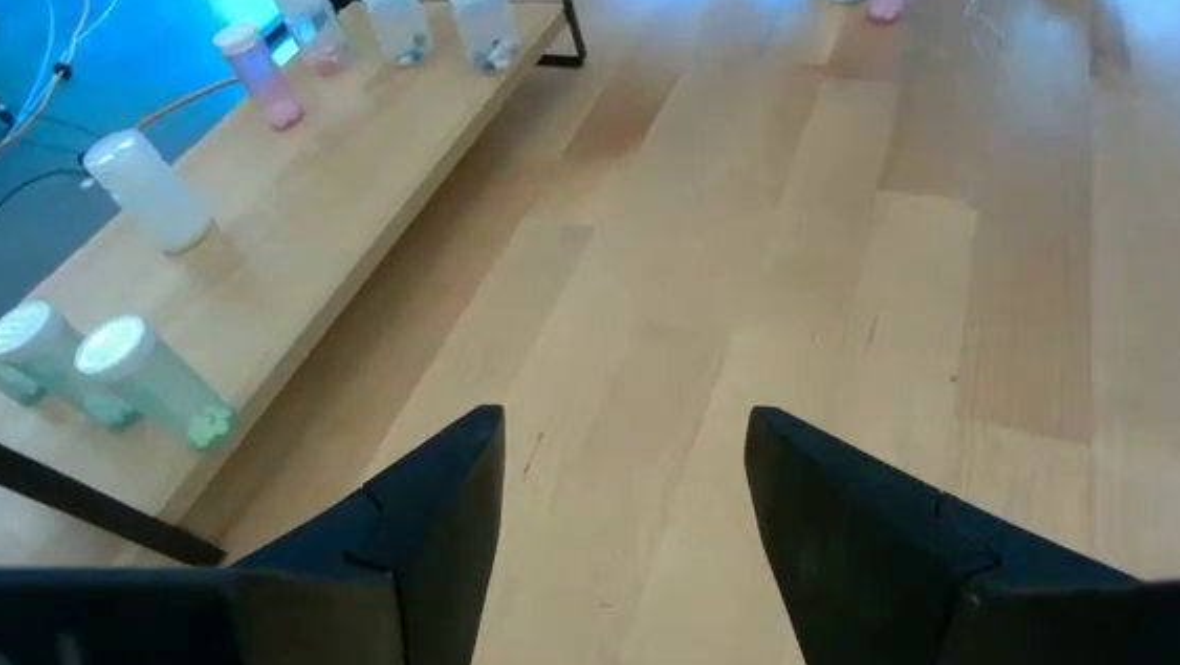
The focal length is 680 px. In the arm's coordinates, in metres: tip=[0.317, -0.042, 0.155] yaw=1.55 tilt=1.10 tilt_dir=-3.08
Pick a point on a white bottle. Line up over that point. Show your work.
White bottle: pixel (154, 198)
Where the gripper would land: below the picture
Error right in the picture: about -0.248 m
Error up in the picture: about 0.236 m
Picture right, in the arm's axes = (cos(yaw), sin(yaw)) = (cos(1.55), sin(1.55)) = (0.021, 1.000)
Picture up, in the arm's axes = (-sin(yaw), cos(yaw)) = (-1.000, 0.021)
Move = error right * picture right + error up * picture up = -0.248 * (0.021, 1.000) + 0.236 * (-1.000, 0.021) = (-0.241, -0.243) m
Goal = tip + move = (0.317, -0.042) + (-0.241, -0.243) = (0.076, -0.285) m
Length of the move = sqrt((-0.241)^2 + (-0.243)^2) = 0.342 m
Lined up before moving (within 0.02 m)? 0.342 >= 0.02, so no
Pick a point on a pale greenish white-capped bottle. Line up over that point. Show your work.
Pale greenish white-capped bottle: pixel (126, 357)
Where the gripper would land: below the picture
Error right in the picture: about -0.180 m
Error up in the picture: about 0.095 m
Picture right, in the arm's axes = (cos(yaw), sin(yaw)) = (cos(1.55), sin(1.55)) = (0.021, 1.000)
Picture up, in the arm's axes = (-sin(yaw), cos(yaw)) = (-1.000, 0.021)
Move = error right * picture right + error up * picture up = -0.180 * (0.021, 1.000) + 0.095 * (-1.000, 0.021) = (-0.099, -0.178) m
Goal = tip + move = (0.317, -0.042) + (-0.099, -0.178) = (0.218, -0.220) m
Length of the move = sqrt((-0.099)^2 + (-0.178)^2) = 0.204 m
Lined up before moving (within 0.02 m)? 0.204 >= 0.02, so no
